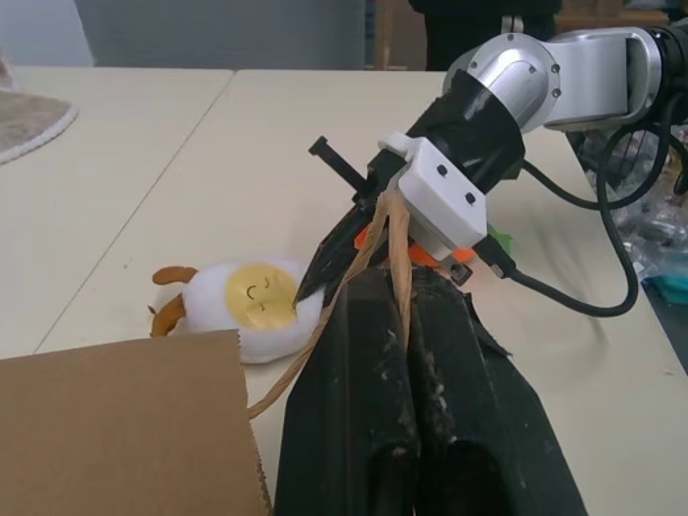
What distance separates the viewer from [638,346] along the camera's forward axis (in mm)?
318

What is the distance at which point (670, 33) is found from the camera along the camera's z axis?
302 mm

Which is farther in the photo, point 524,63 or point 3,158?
point 3,158

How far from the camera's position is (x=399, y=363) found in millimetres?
64

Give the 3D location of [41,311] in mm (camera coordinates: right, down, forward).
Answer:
(-204, 36, 359)

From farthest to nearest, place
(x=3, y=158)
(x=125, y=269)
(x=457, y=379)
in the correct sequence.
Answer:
(x=3, y=158), (x=125, y=269), (x=457, y=379)

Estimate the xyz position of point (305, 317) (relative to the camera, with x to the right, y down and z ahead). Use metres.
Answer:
(-0.021, 0.034, 0.302)

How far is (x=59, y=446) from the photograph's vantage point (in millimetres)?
113

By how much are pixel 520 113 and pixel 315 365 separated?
252mm

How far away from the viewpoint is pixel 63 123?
589mm

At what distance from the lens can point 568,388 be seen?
29.6 centimetres

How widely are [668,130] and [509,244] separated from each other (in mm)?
126

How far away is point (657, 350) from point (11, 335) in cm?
40.5

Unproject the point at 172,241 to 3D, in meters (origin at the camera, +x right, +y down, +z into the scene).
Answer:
(-0.133, -0.013, 0.412)

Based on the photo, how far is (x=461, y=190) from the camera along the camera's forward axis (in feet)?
0.764

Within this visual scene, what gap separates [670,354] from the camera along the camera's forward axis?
31.3 cm

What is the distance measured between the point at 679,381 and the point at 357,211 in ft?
0.685

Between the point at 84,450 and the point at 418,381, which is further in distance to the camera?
the point at 84,450

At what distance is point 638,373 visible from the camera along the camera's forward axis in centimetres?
30.4

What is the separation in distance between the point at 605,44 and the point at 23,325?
0.401 meters

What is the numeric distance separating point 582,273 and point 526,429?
0.340m

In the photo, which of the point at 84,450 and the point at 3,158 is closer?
the point at 84,450

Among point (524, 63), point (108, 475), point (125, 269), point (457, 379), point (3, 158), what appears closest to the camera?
point (457, 379)
